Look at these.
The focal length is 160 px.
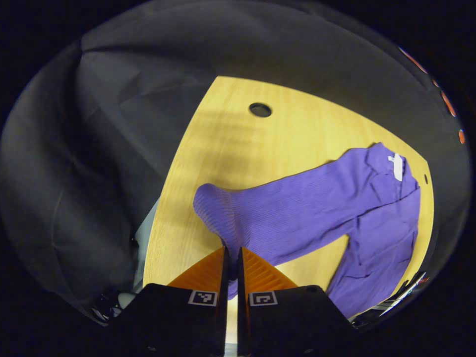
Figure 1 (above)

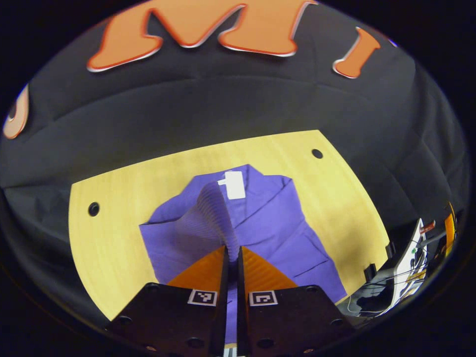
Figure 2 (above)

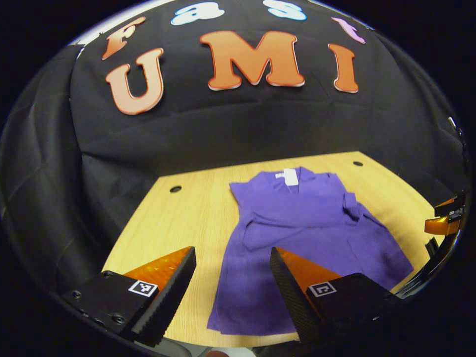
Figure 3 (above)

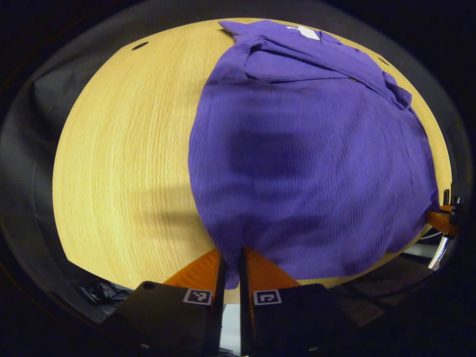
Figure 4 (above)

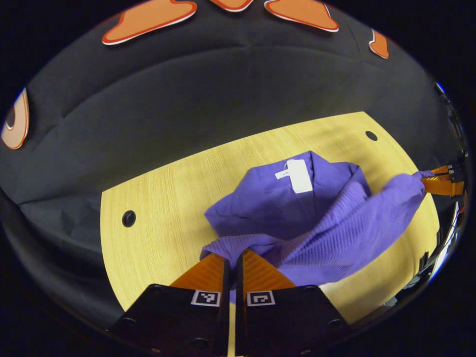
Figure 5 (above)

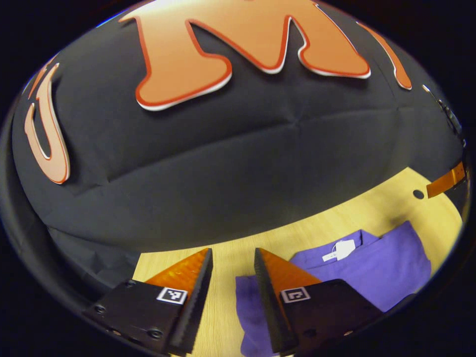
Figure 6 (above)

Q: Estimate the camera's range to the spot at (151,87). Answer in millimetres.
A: About 156 mm.
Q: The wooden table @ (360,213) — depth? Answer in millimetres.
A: Somewhere near 360 mm.
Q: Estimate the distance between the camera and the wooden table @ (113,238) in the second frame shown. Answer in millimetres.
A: 305 mm, roughly.
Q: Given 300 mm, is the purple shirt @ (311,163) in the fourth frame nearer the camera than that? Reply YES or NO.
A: YES.
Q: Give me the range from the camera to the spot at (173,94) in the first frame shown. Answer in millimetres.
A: About 440 mm.
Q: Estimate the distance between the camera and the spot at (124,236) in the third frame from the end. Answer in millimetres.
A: I'd estimate 141 mm.
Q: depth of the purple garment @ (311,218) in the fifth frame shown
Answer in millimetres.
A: Somewhere near 319 mm.
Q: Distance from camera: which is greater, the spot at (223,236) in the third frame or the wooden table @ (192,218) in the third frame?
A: The wooden table @ (192,218) in the third frame, I'd say.
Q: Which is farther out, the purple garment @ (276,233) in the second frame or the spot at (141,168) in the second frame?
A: The spot at (141,168) in the second frame sits farther back.
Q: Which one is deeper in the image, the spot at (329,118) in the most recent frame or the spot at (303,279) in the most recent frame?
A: The spot at (329,118) in the most recent frame is the farther one.
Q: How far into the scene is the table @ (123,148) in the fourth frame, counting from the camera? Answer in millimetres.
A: Close to 157 mm.
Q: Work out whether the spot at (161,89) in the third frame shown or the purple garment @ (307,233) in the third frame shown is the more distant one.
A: The spot at (161,89) in the third frame shown lies farther out.
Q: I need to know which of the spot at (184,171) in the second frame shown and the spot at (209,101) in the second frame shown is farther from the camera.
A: The spot at (184,171) in the second frame shown.
